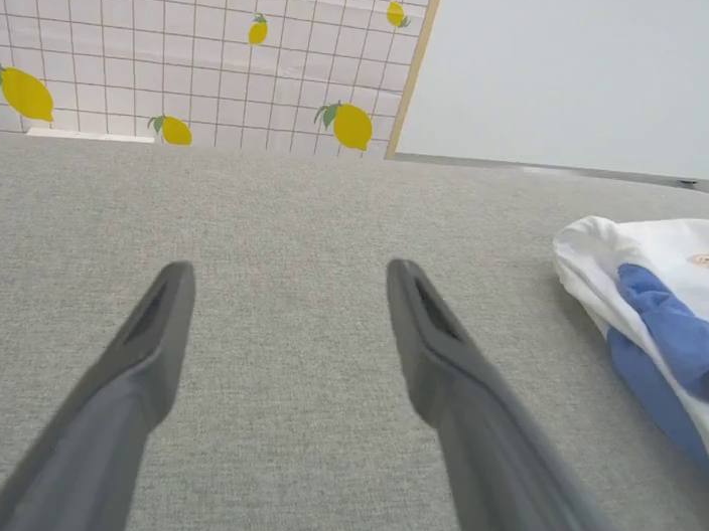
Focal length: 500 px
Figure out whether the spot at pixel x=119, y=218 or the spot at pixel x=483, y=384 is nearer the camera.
the spot at pixel x=483, y=384
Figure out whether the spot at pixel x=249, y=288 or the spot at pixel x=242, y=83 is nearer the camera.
the spot at pixel x=249, y=288
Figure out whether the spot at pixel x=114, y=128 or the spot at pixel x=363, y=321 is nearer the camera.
the spot at pixel x=363, y=321
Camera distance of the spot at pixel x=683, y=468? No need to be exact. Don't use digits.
ten inches
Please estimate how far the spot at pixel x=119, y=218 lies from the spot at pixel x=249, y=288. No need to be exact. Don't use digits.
four inches
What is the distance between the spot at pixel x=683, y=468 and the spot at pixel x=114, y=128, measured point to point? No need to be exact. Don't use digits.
thirty-six inches
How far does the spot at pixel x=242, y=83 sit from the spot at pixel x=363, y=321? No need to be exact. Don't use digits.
twenty-nine inches
